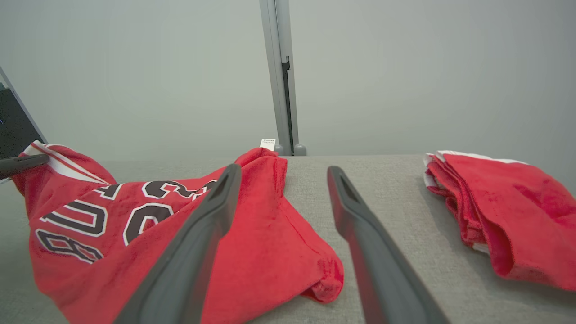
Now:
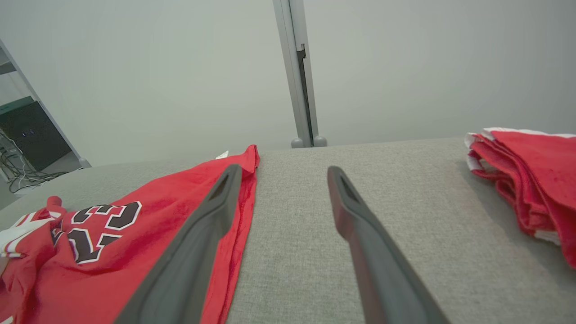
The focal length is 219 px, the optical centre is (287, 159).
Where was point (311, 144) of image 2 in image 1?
[291, 151]
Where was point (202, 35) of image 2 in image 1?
[189, 39]
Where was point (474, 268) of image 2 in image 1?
[419, 274]
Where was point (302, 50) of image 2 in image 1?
[287, 62]
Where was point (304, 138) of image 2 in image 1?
[285, 146]
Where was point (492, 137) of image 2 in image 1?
[443, 159]
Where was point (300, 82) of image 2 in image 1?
[284, 92]
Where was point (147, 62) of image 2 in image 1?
[131, 60]
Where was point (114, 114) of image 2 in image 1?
[93, 110]
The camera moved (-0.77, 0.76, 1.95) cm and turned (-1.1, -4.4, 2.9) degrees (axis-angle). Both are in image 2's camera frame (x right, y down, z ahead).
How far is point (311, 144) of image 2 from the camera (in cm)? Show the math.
Match in image 1: (291, 151)
Lens distortion: small
Without the rotation = (291, 151) rotated by (1.1, 4.4, -2.9) degrees = (307, 146)
Shift in x = 307 - 311 = -4 px, too small to triangulate
Estimated depth ~ 69.0 cm
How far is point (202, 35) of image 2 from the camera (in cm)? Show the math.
Match in image 1: (189, 39)
Lens distortion: small
Without the rotation = (189, 39) rotated by (1.1, 4.4, -2.9) degrees = (202, 42)
Shift in y = 42 - 35 = 7 px, too small to triangulate
Estimated depth ~ 56.6 cm
